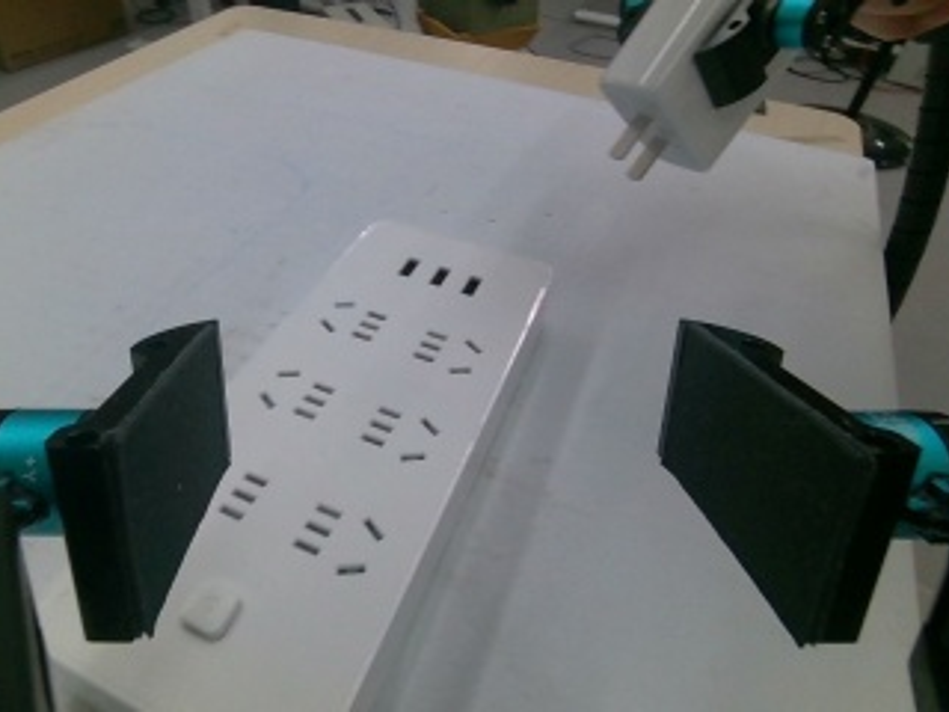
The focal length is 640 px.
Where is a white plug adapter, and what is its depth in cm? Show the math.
Location: (683, 129)
Edges: (630, 43), (740, 128)
Size in pixels = sqrt((740 - 630)^2 + (128 - 43)^2) = 139 px
Physical size: about 4.6 cm
Depth = focal length * physical size / size in pixels = 640 * 4.6 / 139 = 21.2 cm
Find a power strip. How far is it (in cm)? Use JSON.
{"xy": [369, 393], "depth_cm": 22.1}
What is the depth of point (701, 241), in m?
0.360
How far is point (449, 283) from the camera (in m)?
0.270
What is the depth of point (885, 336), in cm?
29.8
